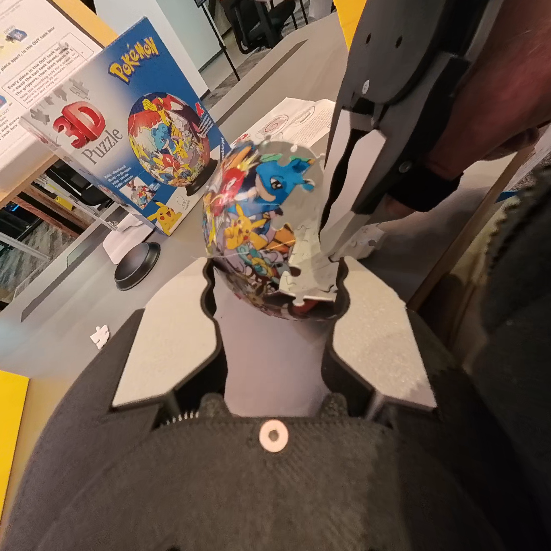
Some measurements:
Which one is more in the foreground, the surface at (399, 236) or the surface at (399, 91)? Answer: the surface at (399, 91)
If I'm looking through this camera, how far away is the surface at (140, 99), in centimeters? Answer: about 29.8cm
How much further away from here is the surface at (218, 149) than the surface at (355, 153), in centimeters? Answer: about 25.8cm
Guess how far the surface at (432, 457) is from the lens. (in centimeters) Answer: about 4.9cm
